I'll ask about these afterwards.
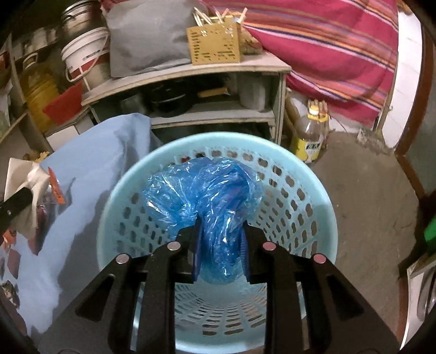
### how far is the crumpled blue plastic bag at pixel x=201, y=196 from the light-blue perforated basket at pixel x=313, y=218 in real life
Approx. 5.1 inches.

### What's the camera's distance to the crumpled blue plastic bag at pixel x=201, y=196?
Approx. 4.8 inches.

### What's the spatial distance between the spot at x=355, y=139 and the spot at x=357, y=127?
Approx. 3.9 inches.

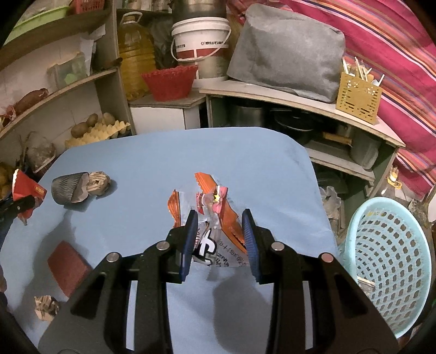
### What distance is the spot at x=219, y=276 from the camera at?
Approx. 6.2 inches.

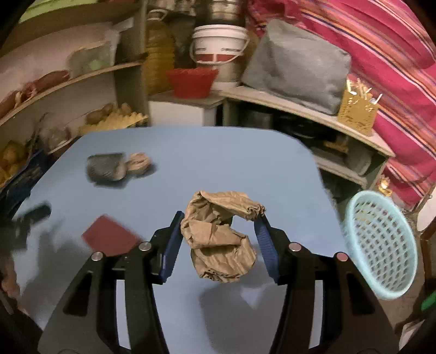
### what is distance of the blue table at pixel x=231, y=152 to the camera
Approx. 15.1 inches.

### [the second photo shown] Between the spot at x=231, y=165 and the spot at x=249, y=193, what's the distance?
Approx. 2.9 inches.

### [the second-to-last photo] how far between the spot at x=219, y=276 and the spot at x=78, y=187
Approx. 10.8 inches.

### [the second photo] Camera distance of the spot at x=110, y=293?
Approx. 1.6 inches.

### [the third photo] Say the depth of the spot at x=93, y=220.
Approx. 8.6 inches.

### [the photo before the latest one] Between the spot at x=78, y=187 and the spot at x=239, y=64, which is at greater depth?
The spot at x=239, y=64.

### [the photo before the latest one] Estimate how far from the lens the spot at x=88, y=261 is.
Approx. 6.2 inches.

